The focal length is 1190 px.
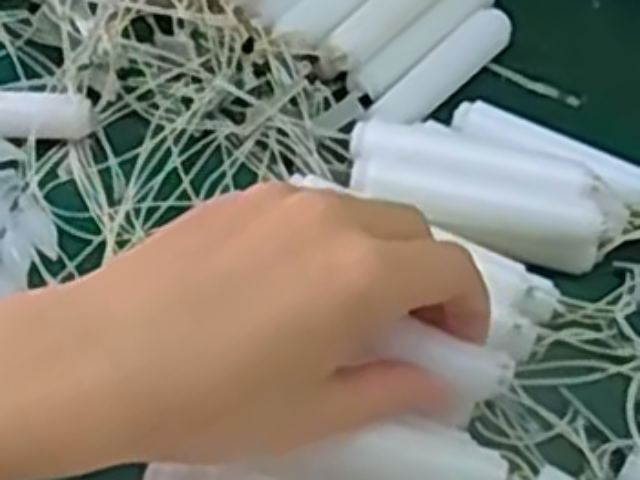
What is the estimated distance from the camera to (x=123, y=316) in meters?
0.30

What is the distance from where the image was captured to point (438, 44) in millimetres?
499

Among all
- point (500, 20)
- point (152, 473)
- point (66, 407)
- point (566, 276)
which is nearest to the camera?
point (66, 407)

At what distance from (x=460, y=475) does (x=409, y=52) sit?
0.20 metres

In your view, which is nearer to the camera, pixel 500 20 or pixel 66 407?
pixel 66 407

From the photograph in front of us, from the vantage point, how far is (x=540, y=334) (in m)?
0.41

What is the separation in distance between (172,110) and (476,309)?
7.04 inches

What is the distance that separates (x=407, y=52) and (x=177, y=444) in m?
0.24

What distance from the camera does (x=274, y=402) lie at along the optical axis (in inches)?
12.39

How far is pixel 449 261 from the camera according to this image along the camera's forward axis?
333mm

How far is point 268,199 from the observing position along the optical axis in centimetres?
32.5

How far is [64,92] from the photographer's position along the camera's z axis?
475 millimetres

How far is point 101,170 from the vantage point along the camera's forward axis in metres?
0.47

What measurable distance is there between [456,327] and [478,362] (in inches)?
0.69

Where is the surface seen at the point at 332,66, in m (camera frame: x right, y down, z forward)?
(0.005, -0.070, 0.486)

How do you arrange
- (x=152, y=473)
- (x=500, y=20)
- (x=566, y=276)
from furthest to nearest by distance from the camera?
1. (x=500, y=20)
2. (x=566, y=276)
3. (x=152, y=473)

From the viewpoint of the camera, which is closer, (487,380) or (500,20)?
(487,380)

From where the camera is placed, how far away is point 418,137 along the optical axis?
0.45 meters

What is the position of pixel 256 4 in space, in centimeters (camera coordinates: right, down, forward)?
(-2.6, -9.5, 48.4)

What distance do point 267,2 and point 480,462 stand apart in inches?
8.65

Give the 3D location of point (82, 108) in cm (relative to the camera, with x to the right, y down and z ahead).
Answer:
(-9.4, -5.2, 47.8)

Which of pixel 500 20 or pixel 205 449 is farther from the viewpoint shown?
pixel 500 20

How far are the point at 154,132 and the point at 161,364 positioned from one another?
192 mm
